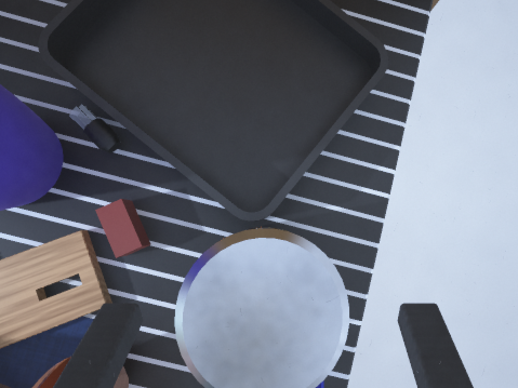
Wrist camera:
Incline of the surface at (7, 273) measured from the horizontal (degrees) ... 0 deg
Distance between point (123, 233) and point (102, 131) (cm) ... 7 cm
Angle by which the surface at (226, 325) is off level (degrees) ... 0 deg
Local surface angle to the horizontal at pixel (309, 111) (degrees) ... 0 deg
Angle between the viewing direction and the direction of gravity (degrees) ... 5 deg
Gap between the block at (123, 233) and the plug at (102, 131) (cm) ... 4 cm
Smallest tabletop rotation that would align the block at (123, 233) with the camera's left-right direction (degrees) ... 65 deg
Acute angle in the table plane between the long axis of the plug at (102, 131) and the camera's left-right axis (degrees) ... 45 deg
